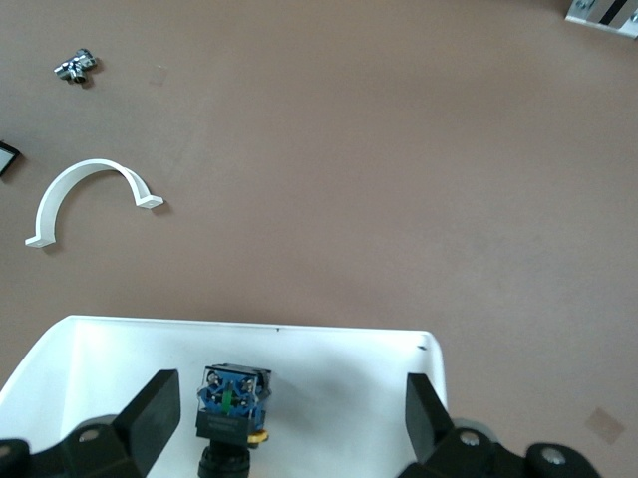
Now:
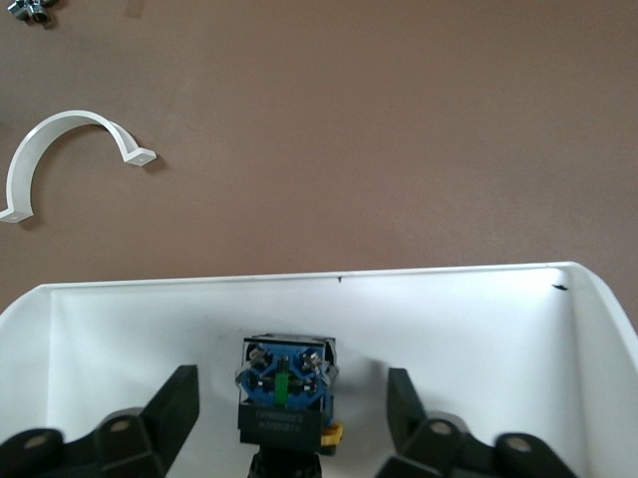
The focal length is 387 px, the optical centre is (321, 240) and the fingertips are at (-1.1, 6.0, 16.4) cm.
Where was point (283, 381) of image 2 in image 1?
[228, 397]
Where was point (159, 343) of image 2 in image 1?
[150, 363]
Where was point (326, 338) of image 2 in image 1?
[263, 370]
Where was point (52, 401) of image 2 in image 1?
[68, 402]
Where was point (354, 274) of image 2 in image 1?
[287, 327]
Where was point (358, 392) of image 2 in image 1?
[284, 409]
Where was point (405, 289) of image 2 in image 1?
[321, 340]
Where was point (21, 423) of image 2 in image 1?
[46, 416]
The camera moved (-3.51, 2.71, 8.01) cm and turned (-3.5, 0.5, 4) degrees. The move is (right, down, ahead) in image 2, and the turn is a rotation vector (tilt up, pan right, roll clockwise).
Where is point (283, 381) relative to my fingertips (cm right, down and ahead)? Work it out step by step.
Match in image 1: (228, 397)
Lens distortion: small
With the camera's turn undone = (228, 397) rotated by (3.5, -0.5, -4) degrees = (237, 376)
Disparity in x = 237 - 283 = -46 px
Pixels from centre = 237 - 321 = -84 px
Depth = (focal length * move right - pixels from centre * move ahead) / disparity = (387 * (-3.51) - (-84) * 8.01) / (-46) = (-1358.37 - (-672.84)) / (-46) = -685.53 / (-46) = 14.9 cm
Right of the camera = (x - centre x) * depth / focal length = (283 - 321) * 14.9 / 387 = -1.5 cm
Down from the camera = (y - centre y) * depth / focal length = (381 - 240) * 14.9 / 387 = 5.4 cm
From the fingertips = (right, down, depth) - fingertips = (-1.5, 5.4, 14.9) - (-1.1, 6.0, 16.4) = (-0.4, -0.6, -1.5) cm
Between the fingers? yes
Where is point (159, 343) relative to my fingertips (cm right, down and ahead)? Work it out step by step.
Match in image 1: (150, 363)
Lens distortion: small
With the camera's turn undone = (150, 363) rotated by (3.5, -0.5, -4) degrees = (157, 349)
Disparity in y = 349 - 343 = 6 px, too small to triangulate
Estimated depth: about 19.1 cm
Right of the camera = (x - centre x) * depth / focal length = (159 - 321) * 19.1 / 387 = -8.0 cm
Down from the camera = (y - centre y) * depth / focal length = (343 - 240) * 19.1 / 387 = 5.1 cm
From the fingertips = (right, down, depth) - fingertips = (-8.0, 5.1, 19.1) - (-1.1, 6.0, 16.4) = (-6.9, -0.9, 2.7) cm
Between the fingers? no
